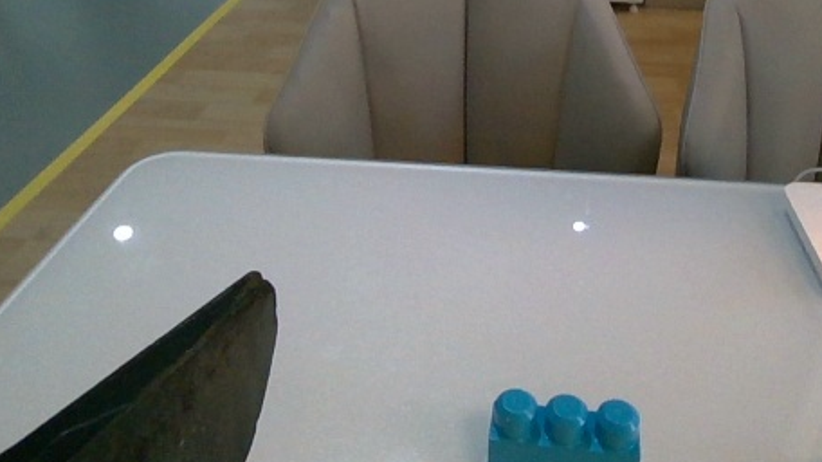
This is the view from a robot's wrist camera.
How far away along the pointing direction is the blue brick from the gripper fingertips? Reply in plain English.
About 218 millimetres.

